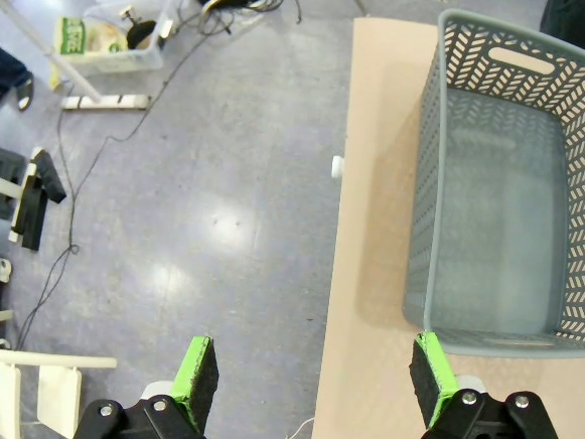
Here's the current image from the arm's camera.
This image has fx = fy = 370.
Is the spot at (303, 3) more in the foreground than the spot at (478, 231)? Return a boolean.
Answer: False
What's the camera's distance to the spot at (226, 278)?
Answer: 1.25 m.
whats closer to the camera the spot at (133, 426) or the spot at (245, 97)
Answer: The spot at (133, 426).
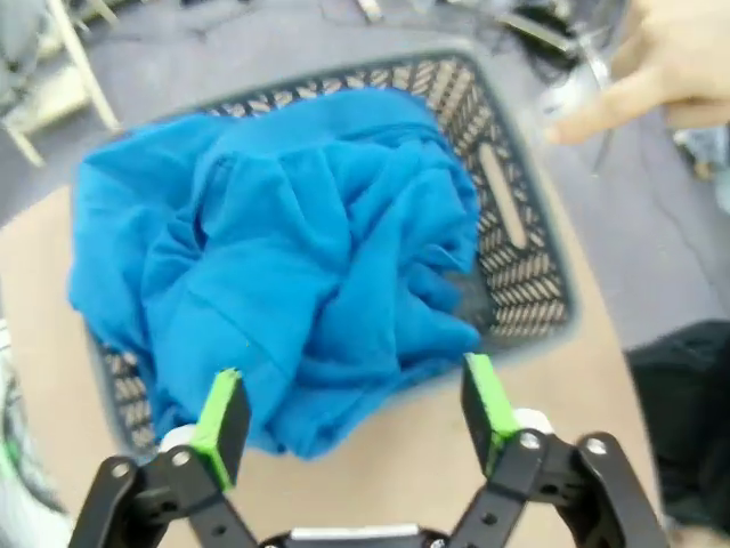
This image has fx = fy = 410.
Is the spot at (264, 501) more in the foreground than the crumpled tops at (298, 263)? Return a boolean.
Answer: False
What's the camera's distance to the spot at (538, 107)?
Answer: 1.38 m.
whats closer to the camera the spot at (337, 283) or the spot at (708, 179)
Answer: The spot at (337, 283).
